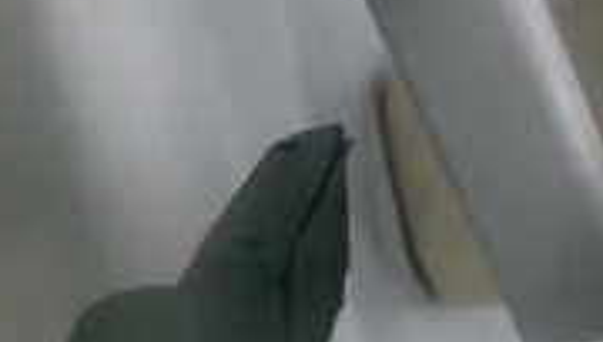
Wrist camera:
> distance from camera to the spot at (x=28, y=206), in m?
0.125 metres
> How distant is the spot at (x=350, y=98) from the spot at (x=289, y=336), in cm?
14.0 centimetres
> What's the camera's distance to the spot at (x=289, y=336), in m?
0.071 metres
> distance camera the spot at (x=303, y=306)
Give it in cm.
7.4 centimetres
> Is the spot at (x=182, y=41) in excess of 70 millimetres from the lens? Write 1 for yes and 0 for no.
1
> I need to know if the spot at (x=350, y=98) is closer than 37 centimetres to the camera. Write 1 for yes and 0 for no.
1
